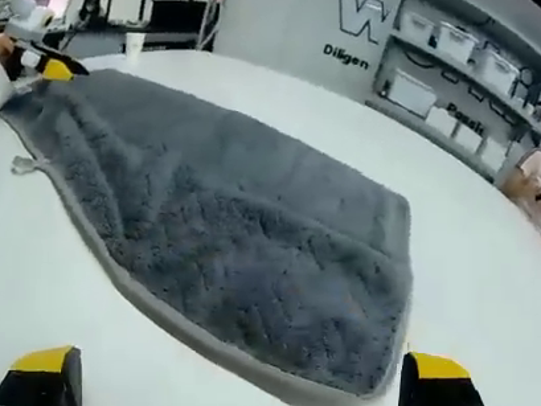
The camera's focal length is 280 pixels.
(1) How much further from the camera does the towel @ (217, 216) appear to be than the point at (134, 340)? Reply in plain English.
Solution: Along the depth axis, the towel @ (217, 216) lies beyond the point at (134, 340) by 98 millimeters.
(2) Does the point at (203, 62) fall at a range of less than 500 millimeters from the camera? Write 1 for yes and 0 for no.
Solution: 0
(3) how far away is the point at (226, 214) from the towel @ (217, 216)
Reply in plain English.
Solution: Straight-line distance, the towel @ (217, 216) to the point at (226, 214): 8 millimeters.
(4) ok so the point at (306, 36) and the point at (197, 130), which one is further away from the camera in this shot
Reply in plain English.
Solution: For the point at (306, 36) versus the point at (197, 130), the deeper object is the point at (306, 36).
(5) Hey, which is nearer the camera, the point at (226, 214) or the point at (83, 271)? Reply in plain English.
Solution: Of the two, the point at (226, 214) and the point at (83, 271), the one nearest the camera is the point at (83, 271).
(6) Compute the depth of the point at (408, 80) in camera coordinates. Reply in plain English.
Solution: In camera coordinates, the point at (408, 80) has a depth of 1910 millimeters.
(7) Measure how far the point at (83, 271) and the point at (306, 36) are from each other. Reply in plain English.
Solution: Between the point at (83, 271) and the point at (306, 36), the distance is 2899 millimeters.
